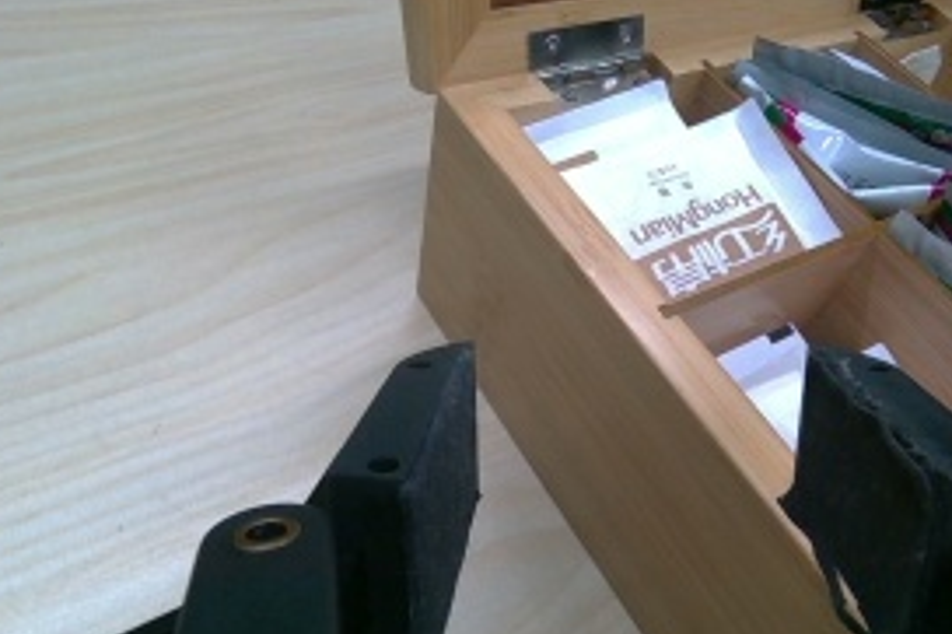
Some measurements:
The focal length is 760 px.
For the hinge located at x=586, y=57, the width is 1.9 cm.
